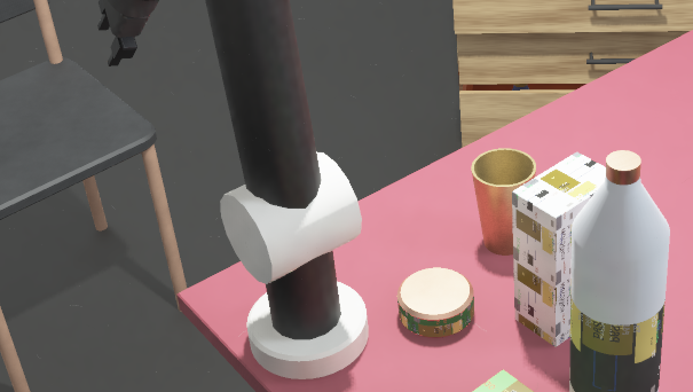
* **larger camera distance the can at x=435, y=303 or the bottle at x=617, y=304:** the can
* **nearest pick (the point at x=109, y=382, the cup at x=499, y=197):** the cup at x=499, y=197
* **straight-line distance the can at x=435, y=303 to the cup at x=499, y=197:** 0.14 m
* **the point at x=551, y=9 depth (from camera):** 2.50 m
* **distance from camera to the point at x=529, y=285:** 1.34 m
